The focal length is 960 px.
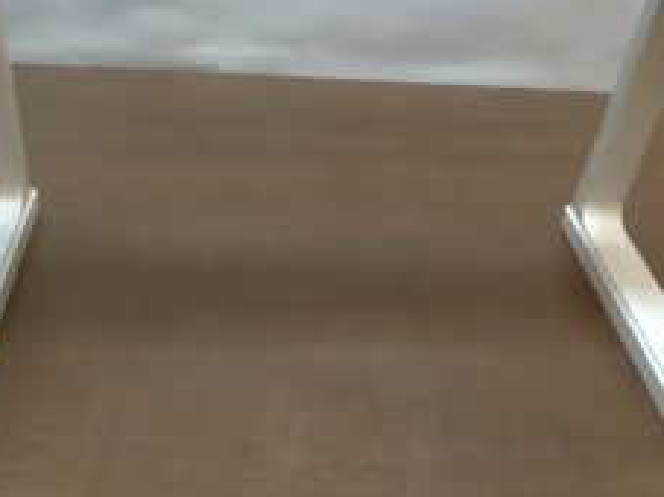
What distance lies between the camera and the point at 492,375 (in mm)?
394

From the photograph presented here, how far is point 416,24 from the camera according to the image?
2.035ft

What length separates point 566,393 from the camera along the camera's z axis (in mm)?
387

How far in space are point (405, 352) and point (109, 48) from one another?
1.051 ft

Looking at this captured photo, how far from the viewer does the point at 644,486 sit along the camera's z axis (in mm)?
347

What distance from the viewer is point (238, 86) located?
0.61 meters

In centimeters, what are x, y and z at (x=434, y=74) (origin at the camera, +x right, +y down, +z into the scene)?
(7.0, -11.7, 63.8)

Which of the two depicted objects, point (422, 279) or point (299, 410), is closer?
point (299, 410)

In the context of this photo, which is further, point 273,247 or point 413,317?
point 273,247

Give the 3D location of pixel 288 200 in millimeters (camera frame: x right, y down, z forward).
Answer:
(-21, -25, 498)

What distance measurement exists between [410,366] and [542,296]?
0.08 meters

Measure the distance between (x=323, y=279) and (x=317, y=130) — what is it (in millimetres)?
151

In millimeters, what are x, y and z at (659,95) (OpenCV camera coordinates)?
(149, -70, 421)

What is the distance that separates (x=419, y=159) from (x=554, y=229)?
0.09 meters

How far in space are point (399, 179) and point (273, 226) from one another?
0.09 metres

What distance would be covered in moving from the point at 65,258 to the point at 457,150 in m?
0.23

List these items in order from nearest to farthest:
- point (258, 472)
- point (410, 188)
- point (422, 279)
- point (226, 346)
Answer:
point (258, 472)
point (226, 346)
point (422, 279)
point (410, 188)

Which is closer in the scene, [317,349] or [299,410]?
[299,410]

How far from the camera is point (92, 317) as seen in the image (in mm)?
408

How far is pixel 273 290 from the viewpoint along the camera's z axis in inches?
17.01

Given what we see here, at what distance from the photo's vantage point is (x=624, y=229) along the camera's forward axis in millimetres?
496

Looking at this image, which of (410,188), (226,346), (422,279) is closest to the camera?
(226,346)

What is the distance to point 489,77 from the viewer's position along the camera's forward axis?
64.3 cm
